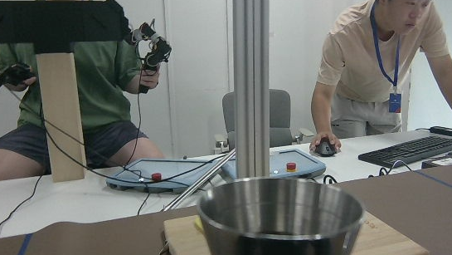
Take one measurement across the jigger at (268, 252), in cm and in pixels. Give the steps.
Real size ≈ 7.1 cm
Edges: (211, 252), (350, 252)
Apparent size = 350 − 211 = 139 px
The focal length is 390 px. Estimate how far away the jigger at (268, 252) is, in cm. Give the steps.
Distance = focal length × real size ÷ apparent size = 390 × 7.1 ÷ 139 = 19.9 cm
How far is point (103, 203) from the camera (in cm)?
102.6
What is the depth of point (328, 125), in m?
1.49
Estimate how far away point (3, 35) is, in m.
1.10
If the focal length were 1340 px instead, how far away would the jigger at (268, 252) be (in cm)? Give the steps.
Distance = focal length × real size ÷ apparent size = 1340 × 7.1 ÷ 139 = 68.4 cm
